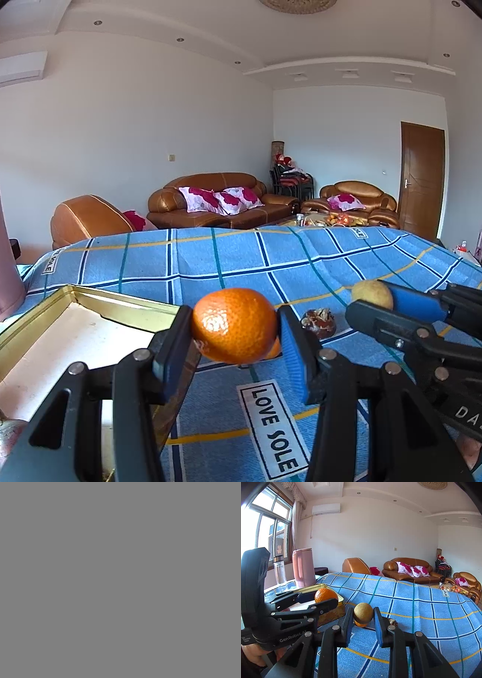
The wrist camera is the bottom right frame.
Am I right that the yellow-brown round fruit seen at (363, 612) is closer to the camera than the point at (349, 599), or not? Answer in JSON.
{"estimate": true}

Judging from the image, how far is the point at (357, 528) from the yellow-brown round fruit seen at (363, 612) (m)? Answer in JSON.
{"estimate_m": 2.649}

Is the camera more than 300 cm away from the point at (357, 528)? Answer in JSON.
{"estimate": false}

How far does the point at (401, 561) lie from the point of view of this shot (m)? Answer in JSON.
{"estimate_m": 2.531}

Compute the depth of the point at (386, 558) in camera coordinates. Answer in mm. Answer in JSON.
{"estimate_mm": 2690}

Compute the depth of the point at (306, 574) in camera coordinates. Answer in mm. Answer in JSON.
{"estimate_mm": 453}

